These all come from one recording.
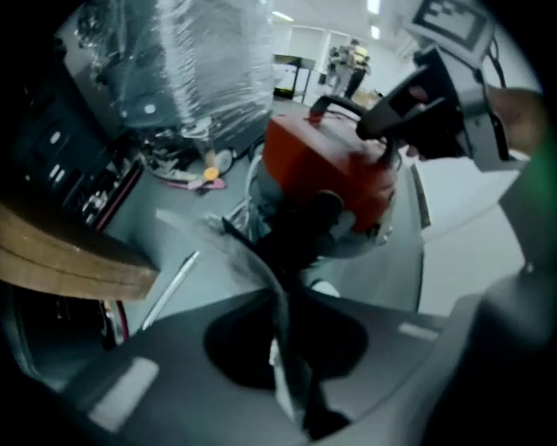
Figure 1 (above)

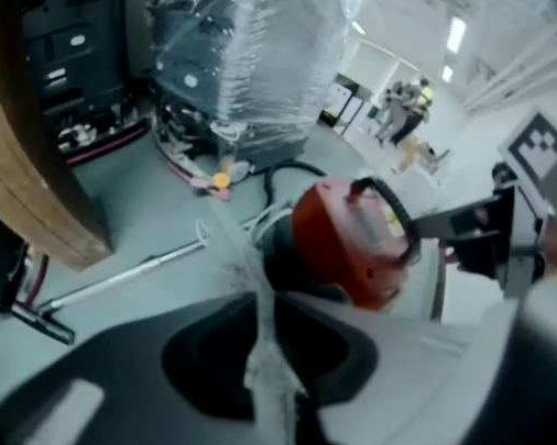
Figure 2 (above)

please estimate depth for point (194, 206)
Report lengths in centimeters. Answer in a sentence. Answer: The camera is 58.4 cm from point (194, 206).
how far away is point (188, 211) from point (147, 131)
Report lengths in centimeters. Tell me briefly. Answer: Around 60.4 cm, point to point.
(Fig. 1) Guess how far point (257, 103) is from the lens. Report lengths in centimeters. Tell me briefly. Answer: 51.4 cm, roughly.
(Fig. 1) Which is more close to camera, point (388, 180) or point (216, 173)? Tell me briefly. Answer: Looks like point (388, 180).
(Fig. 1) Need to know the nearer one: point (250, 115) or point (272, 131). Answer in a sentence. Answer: Point (272, 131) sits closer.
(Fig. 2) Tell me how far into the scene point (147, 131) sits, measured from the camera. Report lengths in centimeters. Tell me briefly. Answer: Around 67.1 cm.
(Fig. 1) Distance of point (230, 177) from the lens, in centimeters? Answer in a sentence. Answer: I'd say 61.3 cm.
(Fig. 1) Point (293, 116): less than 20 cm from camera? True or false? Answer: True.
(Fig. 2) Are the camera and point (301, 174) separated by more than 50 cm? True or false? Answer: True.
